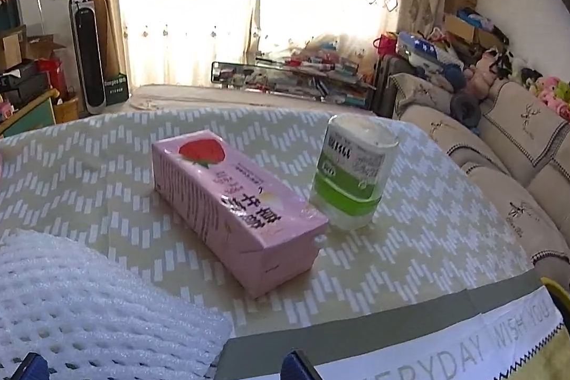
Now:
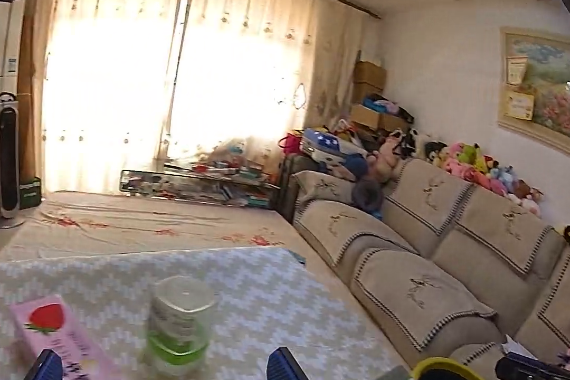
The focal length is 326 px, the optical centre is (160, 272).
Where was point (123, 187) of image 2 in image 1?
[214, 79]
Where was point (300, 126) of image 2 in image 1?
[393, 28]
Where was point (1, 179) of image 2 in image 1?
[84, 76]
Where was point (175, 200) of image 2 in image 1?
[270, 93]
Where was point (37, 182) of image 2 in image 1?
[123, 78]
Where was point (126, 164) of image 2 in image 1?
[216, 57]
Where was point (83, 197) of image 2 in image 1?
[173, 89]
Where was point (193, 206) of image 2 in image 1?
[290, 99]
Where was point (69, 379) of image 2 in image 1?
[250, 212]
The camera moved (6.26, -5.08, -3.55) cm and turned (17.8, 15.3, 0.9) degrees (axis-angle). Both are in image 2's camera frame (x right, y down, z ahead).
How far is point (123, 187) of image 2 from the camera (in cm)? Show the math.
Match in image 1: (214, 79)
Lens distortion: too large to triangulate
Depth by eye ~ 248.0 cm
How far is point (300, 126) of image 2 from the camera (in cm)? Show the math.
Match in image 1: (393, 28)
Lens distortion: too large to triangulate
Depth by eye ~ 251.9 cm
